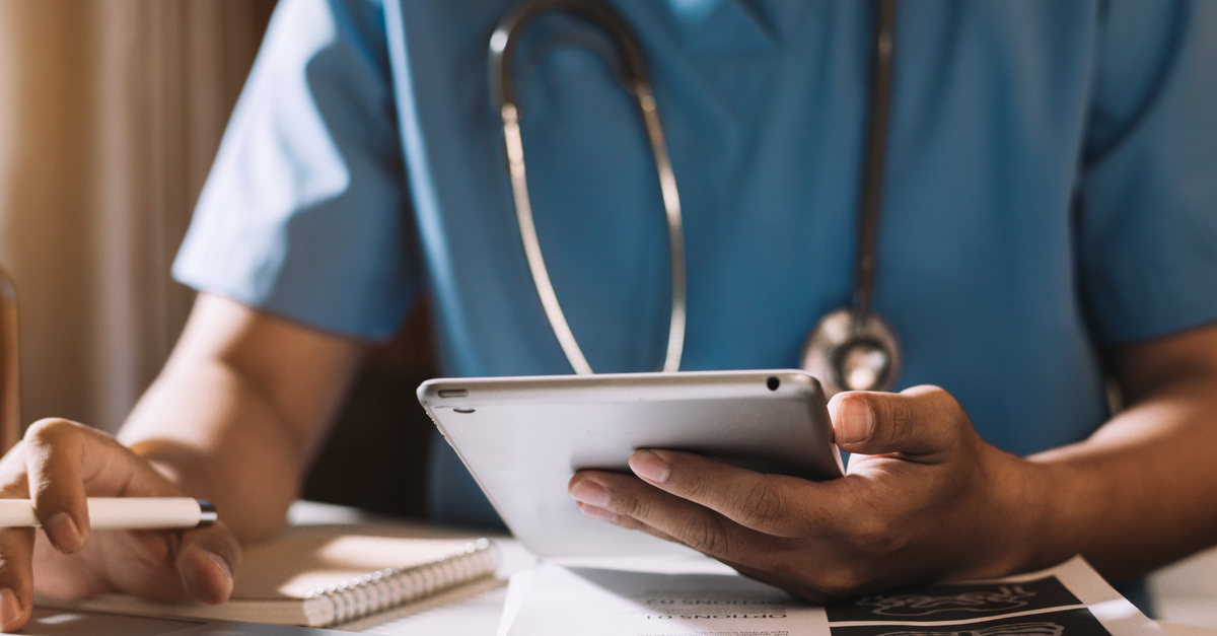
What's the camera's distance to the spiral notebook? (in inches) Digits only.
20.9

what depth is the spot at pixel (880, 39) at
(in inches) Digits only.
26.8

Report the depth value at the stethoscope chest piece. (in inches) Digits only.
26.0

Is it the spot at pixel (1191, 155) or the printed document near (791, 617) that's farther from the camera?
spot at pixel (1191, 155)

